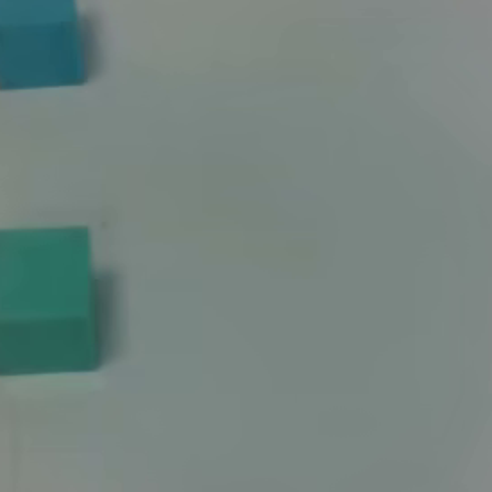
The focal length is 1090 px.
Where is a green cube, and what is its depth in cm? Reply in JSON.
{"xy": [36, 297], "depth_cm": 38.4}
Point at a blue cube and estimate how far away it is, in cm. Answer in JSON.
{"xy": [29, 22], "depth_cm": 47.3}
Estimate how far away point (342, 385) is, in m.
0.413
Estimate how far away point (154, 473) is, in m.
0.388
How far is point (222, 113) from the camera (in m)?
0.503
